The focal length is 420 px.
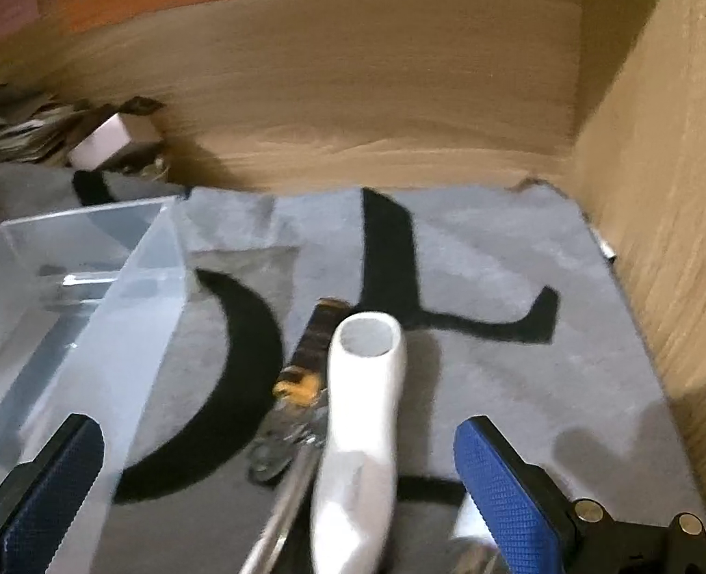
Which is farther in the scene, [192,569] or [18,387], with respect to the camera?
[18,387]

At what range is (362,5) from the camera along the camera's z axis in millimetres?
326

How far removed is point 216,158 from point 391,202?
0.204 metres

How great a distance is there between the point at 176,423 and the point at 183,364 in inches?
1.80

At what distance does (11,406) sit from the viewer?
0.203 metres

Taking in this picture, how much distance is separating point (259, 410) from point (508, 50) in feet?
1.243

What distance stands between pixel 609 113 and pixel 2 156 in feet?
1.835

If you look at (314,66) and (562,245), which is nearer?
(562,245)

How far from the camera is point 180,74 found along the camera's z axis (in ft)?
1.202

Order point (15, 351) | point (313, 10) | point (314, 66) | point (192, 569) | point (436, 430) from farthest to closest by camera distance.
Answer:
point (314, 66) > point (313, 10) > point (15, 351) > point (436, 430) > point (192, 569)

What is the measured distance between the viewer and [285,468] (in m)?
0.185

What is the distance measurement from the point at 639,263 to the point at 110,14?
0.536m

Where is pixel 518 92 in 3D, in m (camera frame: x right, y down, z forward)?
(0.171, -0.191, 0.367)

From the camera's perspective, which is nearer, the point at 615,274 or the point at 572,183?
the point at 615,274

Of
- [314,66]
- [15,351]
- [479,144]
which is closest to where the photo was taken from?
[15,351]

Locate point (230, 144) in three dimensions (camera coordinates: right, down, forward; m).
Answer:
(-0.126, -0.153, 0.416)

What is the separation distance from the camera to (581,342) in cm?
25.6

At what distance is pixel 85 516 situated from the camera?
0.157 m

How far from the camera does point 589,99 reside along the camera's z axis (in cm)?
33.1

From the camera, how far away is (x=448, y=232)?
33.8 centimetres

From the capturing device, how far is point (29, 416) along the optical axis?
0.199 metres

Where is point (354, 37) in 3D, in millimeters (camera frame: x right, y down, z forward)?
(11, -233, 347)

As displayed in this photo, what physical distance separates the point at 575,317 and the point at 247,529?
9.79 inches
